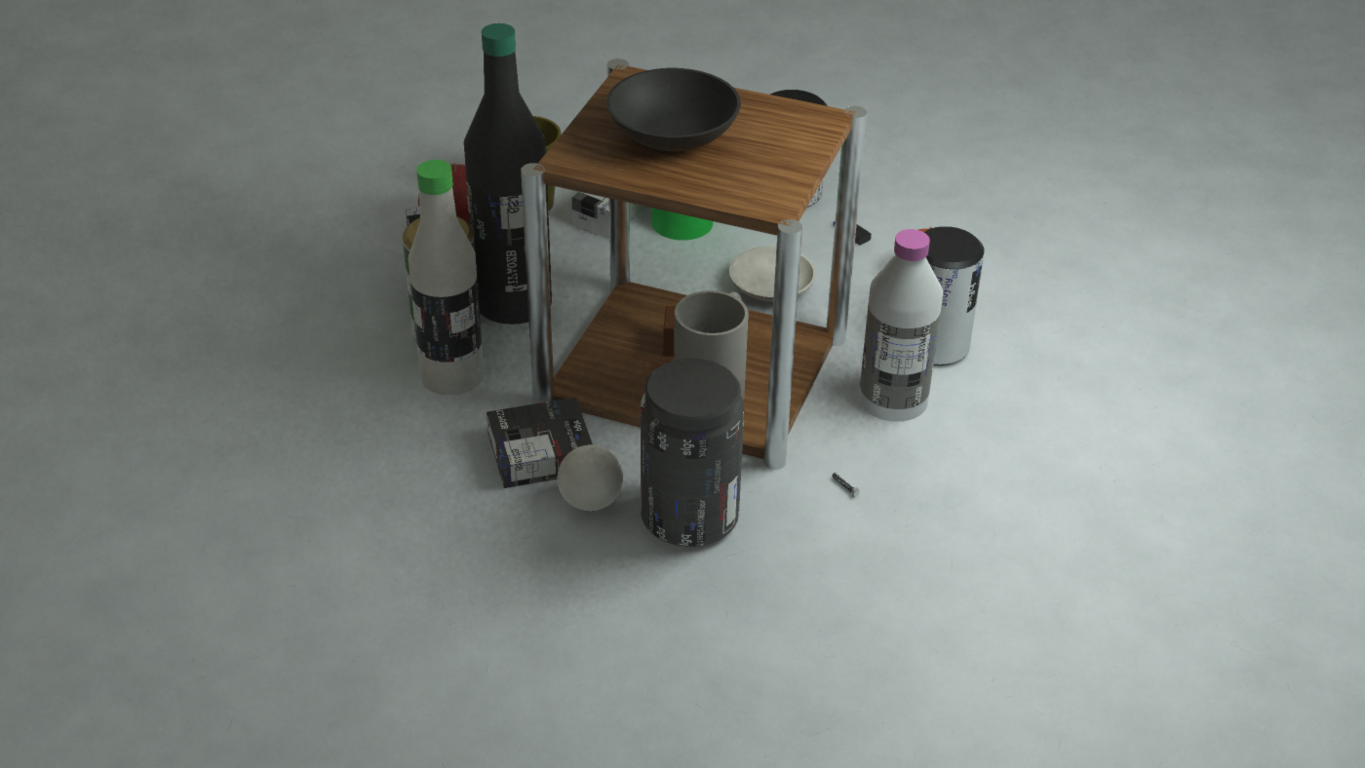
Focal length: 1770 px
The straight-line distance between the bowl seen at (760,273) and the spot at pixel (986,409) is 29cm.
Between the bowl seen at (760,273) and the box seen at (535,440), the one more in the foreground is the box.
The camera depth at the jar seen at (691,452) is 143cm.
